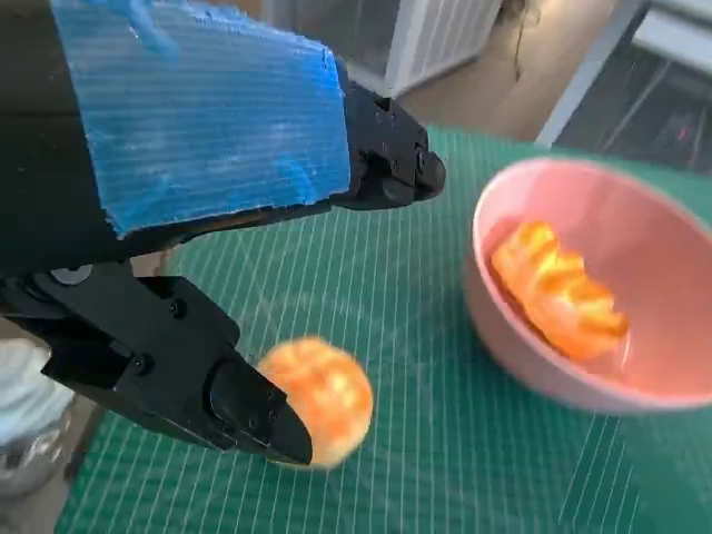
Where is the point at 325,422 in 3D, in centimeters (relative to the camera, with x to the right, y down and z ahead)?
(-1.6, 8.5, 24.3)

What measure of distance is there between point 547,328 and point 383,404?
126mm

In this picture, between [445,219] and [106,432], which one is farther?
[445,219]

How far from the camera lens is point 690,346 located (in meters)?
0.291

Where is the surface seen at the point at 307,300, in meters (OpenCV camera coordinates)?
(-0.036, 0.024, 0.339)

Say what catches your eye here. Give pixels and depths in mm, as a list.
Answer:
- bowl [656,284]: 333 mm
- long bread [557,292]: 300 mm
- bun [324,398]: 248 mm

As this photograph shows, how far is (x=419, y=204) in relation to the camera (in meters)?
0.416

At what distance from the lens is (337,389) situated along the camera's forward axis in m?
0.253

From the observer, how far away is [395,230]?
1.290 ft

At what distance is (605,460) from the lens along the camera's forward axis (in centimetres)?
30.0

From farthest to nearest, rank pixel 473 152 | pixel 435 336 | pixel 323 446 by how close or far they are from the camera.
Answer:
pixel 473 152 > pixel 435 336 > pixel 323 446

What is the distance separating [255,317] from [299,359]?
7.1 cm

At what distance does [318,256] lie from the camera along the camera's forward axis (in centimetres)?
36.5

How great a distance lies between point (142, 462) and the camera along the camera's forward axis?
0.852 ft

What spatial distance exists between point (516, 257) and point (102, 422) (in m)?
0.296

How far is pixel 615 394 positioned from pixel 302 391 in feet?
0.544

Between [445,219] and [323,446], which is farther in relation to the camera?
[445,219]

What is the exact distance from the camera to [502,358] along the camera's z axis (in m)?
0.280
